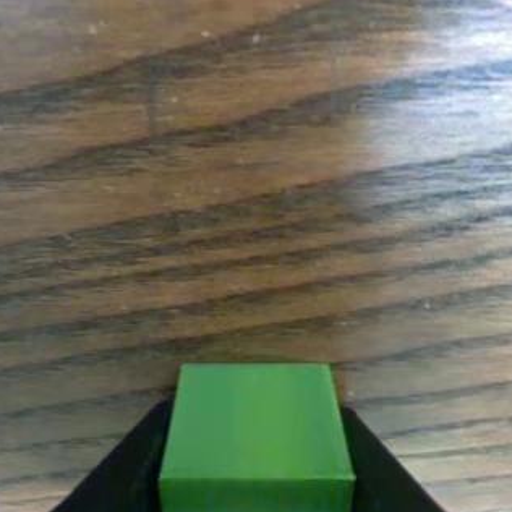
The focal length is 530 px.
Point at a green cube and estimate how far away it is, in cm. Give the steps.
Location: (258, 472)
Endpoints: (164, 459), (349, 459)
Apparent span = 349 - 164 = 185 px
Real span ≈ 2.5 cm
Depth = focal length × real span / apparent span = 530 × 2.5 / 185 = 7.2 cm
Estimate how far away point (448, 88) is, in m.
0.075
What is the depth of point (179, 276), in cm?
8.6
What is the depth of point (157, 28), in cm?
7.1
